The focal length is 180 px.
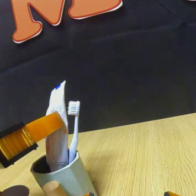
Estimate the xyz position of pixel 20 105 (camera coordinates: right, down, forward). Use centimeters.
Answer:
(-29.3, 2.0, 64.4)

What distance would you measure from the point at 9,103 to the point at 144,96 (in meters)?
0.503

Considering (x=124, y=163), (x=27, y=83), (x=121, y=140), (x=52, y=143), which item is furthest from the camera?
(x=27, y=83)

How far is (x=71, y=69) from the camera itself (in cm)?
56.0

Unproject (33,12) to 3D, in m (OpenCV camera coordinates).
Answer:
(-0.219, -0.334, 0.525)

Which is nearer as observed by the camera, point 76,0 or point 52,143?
point 52,143

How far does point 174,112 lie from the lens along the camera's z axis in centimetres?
52.5

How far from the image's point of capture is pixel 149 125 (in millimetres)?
505

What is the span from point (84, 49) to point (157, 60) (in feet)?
0.700

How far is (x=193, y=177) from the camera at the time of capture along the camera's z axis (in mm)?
226

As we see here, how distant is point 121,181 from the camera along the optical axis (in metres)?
0.274

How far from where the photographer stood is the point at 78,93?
0.579 m

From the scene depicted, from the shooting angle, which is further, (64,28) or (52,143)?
(64,28)

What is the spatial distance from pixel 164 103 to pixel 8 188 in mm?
502

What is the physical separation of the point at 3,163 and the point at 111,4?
51.1cm

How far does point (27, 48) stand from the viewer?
0.568 m

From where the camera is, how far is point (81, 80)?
1.845 ft

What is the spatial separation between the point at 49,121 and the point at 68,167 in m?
0.070

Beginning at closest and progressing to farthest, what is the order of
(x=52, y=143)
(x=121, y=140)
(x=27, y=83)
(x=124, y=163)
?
1. (x=52, y=143)
2. (x=124, y=163)
3. (x=121, y=140)
4. (x=27, y=83)

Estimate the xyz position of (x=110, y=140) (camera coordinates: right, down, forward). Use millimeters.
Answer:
(33, 128, 471)

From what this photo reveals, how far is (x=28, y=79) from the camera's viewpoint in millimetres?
603

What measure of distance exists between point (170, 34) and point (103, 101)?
0.303 m
